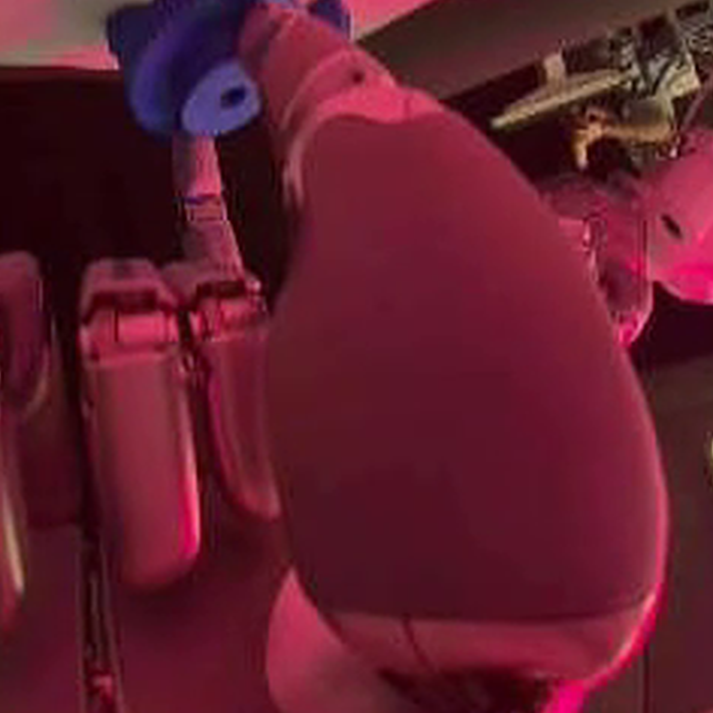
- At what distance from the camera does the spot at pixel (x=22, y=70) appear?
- 4 inches.
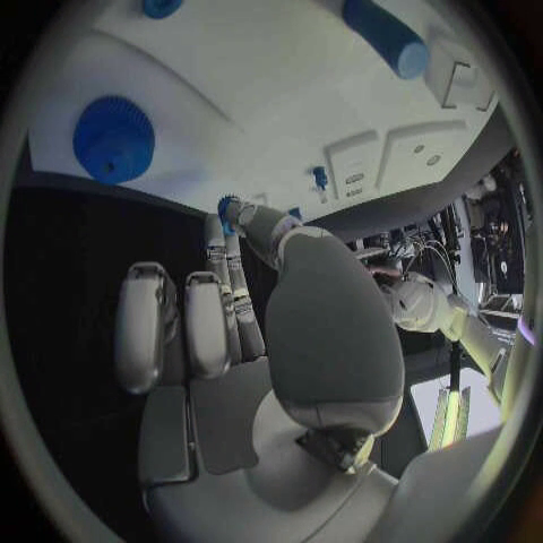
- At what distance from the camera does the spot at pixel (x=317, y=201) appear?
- 9 inches.
